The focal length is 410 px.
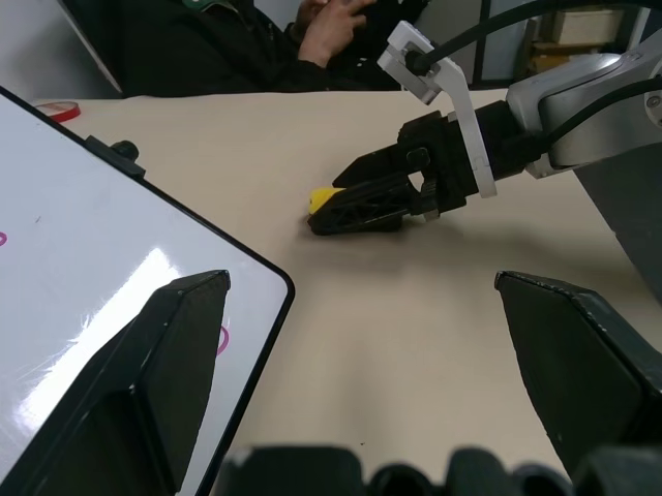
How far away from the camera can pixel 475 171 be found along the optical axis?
0.841 feet

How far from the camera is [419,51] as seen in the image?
0.766ft

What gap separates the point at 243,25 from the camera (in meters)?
0.762

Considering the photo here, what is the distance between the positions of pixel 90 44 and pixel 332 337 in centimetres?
76.3

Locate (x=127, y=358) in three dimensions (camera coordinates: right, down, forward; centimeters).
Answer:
(-3.1, 1.7, 6.2)

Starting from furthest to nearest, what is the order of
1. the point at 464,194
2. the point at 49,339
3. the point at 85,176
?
the point at 464,194
the point at 85,176
the point at 49,339

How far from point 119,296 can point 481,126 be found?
0.742 feet

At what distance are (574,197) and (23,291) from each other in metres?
0.370

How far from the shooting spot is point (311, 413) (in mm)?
202

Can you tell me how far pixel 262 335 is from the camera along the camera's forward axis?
22.7 centimetres

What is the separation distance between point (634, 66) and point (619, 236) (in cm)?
12.3

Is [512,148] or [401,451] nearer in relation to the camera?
[401,451]

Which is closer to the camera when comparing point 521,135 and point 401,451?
point 401,451

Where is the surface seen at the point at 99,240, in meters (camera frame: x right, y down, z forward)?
(-0.115, -0.004, 0.202)

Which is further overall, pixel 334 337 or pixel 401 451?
pixel 334 337

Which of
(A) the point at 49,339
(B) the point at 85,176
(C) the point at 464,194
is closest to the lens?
(A) the point at 49,339

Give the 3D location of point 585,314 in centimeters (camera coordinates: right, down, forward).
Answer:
(4.4, 1.2, 7.1)

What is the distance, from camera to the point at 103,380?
0.059 metres

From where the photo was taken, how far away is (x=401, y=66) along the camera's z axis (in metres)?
0.240

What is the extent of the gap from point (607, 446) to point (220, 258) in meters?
0.208

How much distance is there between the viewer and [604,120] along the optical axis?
0.230 metres

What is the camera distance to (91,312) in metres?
0.179

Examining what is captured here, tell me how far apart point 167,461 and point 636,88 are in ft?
0.870
